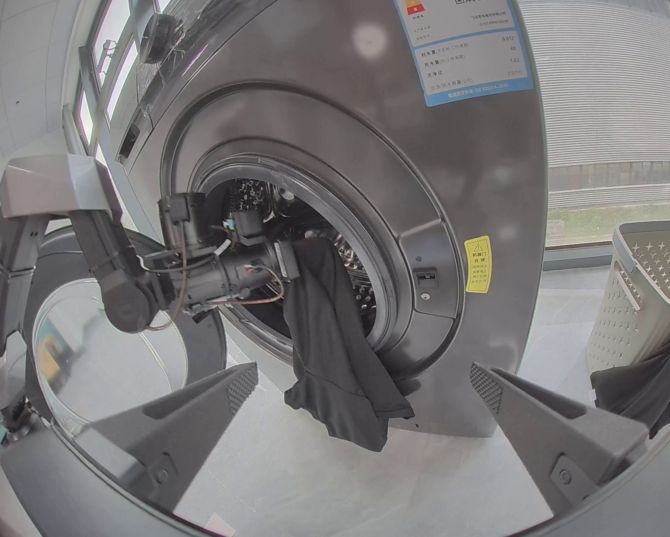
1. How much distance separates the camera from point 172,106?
around 190 mm
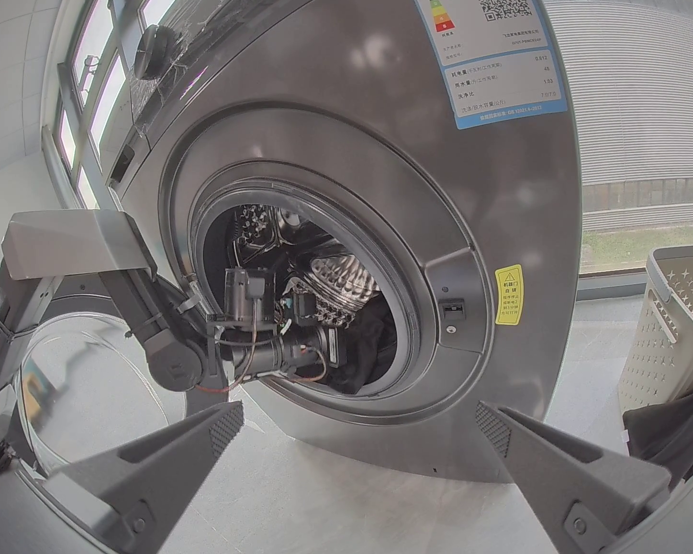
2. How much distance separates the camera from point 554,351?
around 172 mm
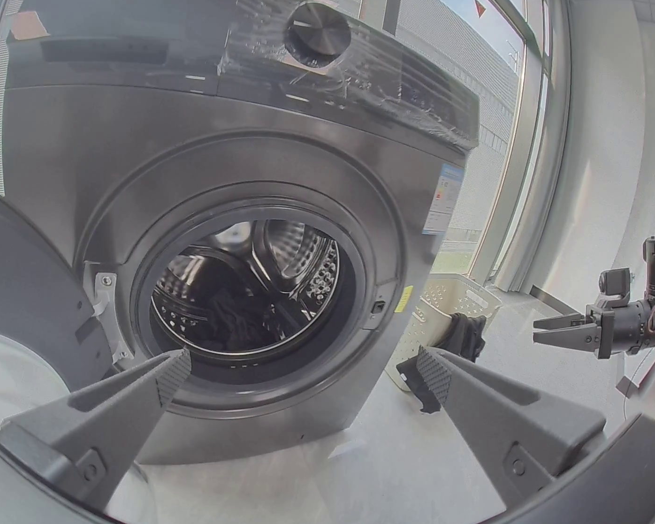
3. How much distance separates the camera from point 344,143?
around 239 mm
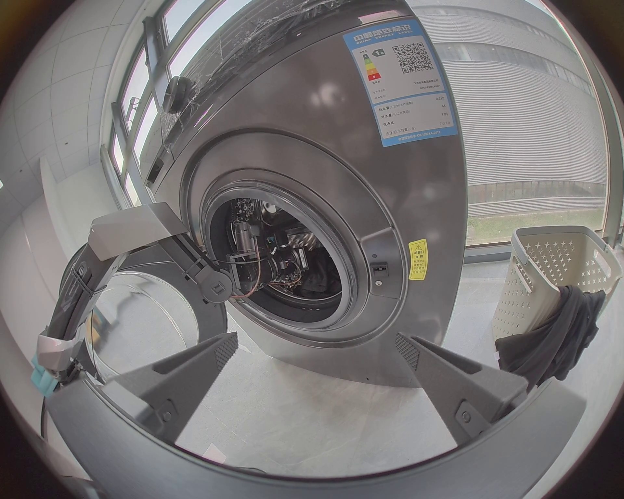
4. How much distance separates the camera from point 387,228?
around 169 mm
